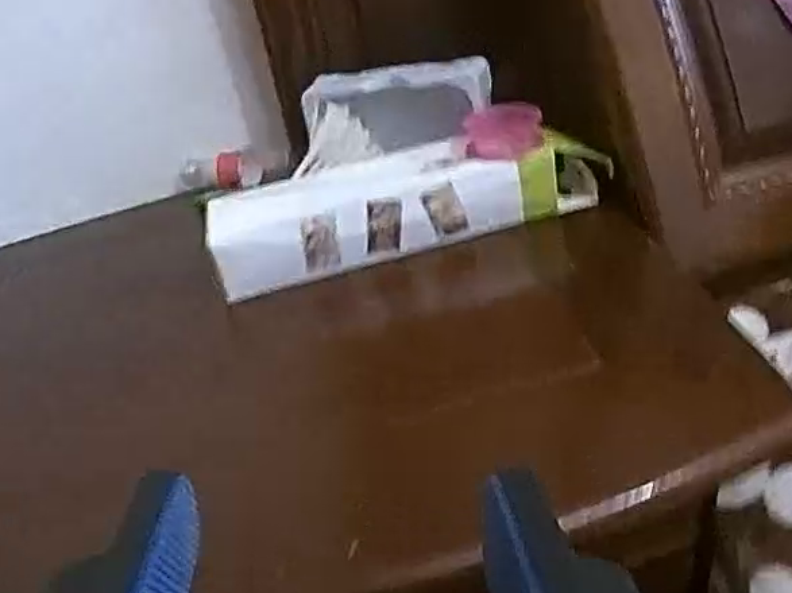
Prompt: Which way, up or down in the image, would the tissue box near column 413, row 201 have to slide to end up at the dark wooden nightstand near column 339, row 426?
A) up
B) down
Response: B) down

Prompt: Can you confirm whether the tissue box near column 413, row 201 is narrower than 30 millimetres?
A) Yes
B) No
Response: B) No

